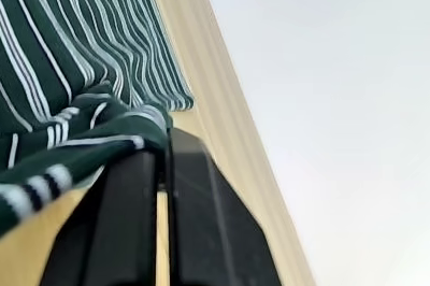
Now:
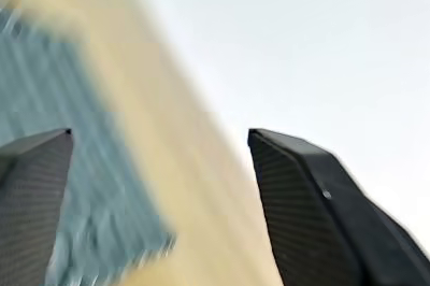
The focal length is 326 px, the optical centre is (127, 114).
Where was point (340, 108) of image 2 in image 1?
[381, 69]
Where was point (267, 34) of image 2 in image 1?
out of view
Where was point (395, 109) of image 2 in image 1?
out of view
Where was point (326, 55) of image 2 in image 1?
[384, 6]
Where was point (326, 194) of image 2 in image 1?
on the gripper
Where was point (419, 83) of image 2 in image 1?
out of view
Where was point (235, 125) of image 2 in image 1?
[258, 68]
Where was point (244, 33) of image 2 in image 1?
out of view
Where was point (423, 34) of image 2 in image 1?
out of view
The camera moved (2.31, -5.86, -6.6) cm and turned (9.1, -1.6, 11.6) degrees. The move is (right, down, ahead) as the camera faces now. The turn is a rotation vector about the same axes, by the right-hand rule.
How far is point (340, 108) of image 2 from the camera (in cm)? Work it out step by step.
Match in image 1: (381, 69)
Lens distortion: small
Corrected for the turn = (381, 69) rotated by (-9.1, 1.6, -11.6) degrees = (381, 69)
Shift in x = 381 - 340 = 41 px
Pixels from centre = 381 - 127 = 254 px
Depth = (focal length * move right - pixels from centre * move ahead) / shift = (326 * 2.31 - 254 * (-6.6)) / 41 = (753.06 - (-1676.4)) / 41 = 2429.46 / 41 = 59.3 cm
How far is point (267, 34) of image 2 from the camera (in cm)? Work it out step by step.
Match in image 1: out of view, so can't triangulate
Estimated depth ~ 62.7 cm
